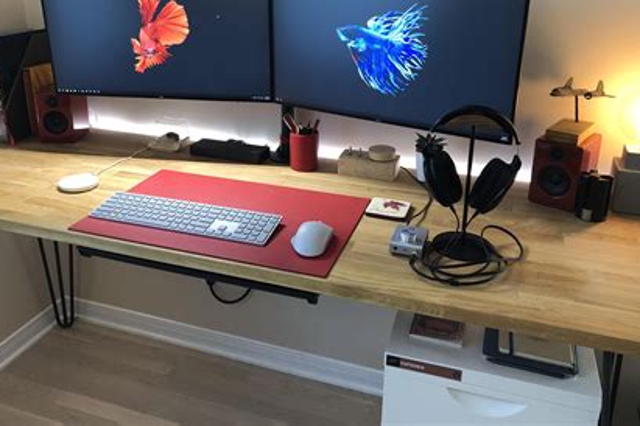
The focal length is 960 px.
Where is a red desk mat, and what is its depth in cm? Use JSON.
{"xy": [245, 201], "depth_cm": 216.5}
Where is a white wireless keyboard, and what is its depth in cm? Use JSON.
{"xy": [189, 218], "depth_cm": 206.8}
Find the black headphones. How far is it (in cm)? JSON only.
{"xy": [488, 176], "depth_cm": 190.3}
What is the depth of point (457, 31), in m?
2.07
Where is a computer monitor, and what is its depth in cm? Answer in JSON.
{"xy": [399, 42], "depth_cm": 214.5}
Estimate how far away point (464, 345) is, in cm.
197.1
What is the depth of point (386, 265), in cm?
189.7
